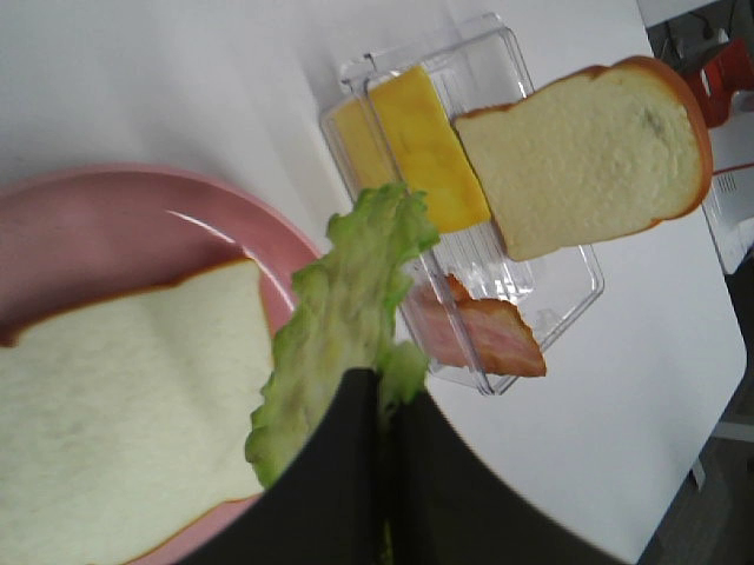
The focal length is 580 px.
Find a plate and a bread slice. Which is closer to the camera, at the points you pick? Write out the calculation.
Plate: at (92, 232), depth ≈ 24.3 cm
Bread slice: at (597, 158), depth ≈ 34.3 cm
Comparison: 24.3 < 34.3
Closer to the camera: plate
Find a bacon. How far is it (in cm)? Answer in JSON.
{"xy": [507, 346], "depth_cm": 28.9}
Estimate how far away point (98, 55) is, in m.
0.260
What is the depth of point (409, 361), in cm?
11.4
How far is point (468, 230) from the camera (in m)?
0.392
